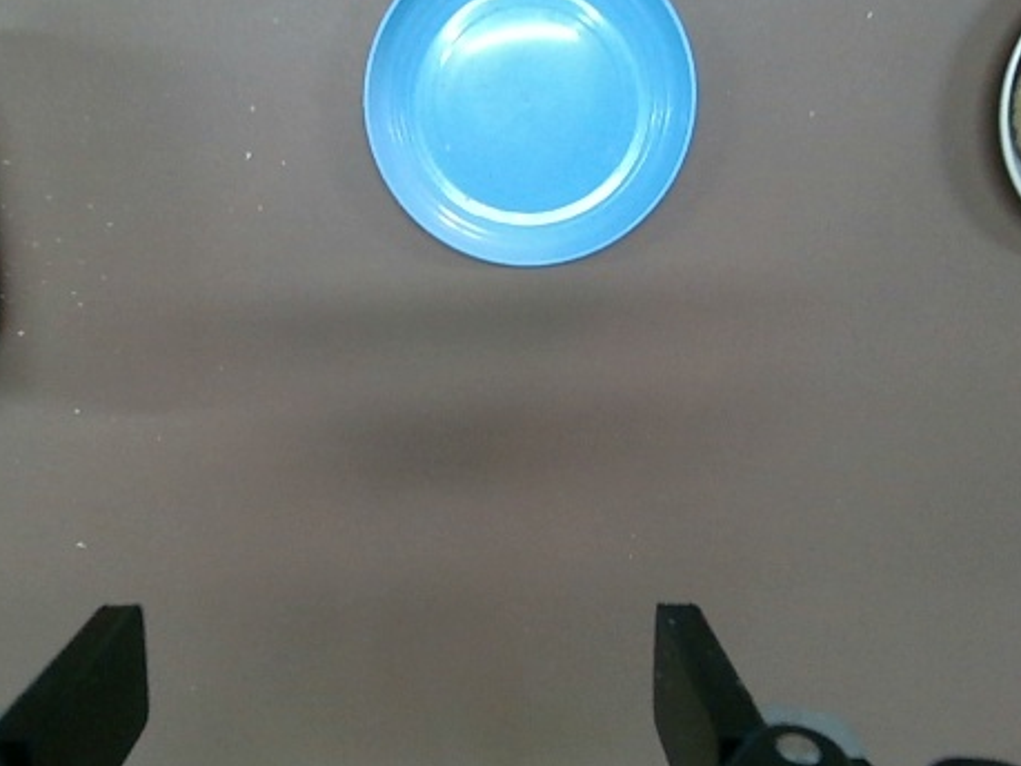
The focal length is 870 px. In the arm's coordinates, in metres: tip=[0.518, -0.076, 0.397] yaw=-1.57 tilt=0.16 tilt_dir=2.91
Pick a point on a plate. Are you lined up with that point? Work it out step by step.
Plate: at (528, 94)
Spot straight below the gripper: (464, 240)
Offset right in the picture ≈ 0.041 m
Offset up in the picture ≈ 0.089 m
Picture right, in the arm's axes = (cos(yaw), sin(yaw)) = (cos(-1.57), sin(-1.57)) = (0.001, -1.000)
Picture up, in the arm's axes = (-sin(yaw), cos(yaw)) = (1.000, 0.001)
Move = offset right · picture right + offset up · picture up = 0.041 · (0.001, -1.000) + 0.089 · (1.000, 0.001) = (0.089, -0.041) m
Target = tip + move = (0.518, -0.076) + (0.089, -0.041) = (0.607, -0.117) m
Length of the move = √(0.089² + (-0.041)²) = 0.098 m
Lined up (within 0.02 m)? 0.098 ≥ 0.02, so no
